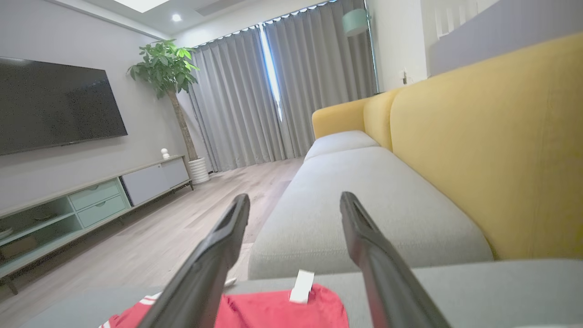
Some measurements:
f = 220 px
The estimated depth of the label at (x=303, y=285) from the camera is 333 mm.
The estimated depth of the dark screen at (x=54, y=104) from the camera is 1837 mm.
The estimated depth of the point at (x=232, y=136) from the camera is 3851 mm.
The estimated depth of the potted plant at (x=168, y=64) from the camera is 2766 mm.
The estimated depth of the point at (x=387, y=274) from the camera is 67 mm.
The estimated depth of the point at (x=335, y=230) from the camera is 545 mm.
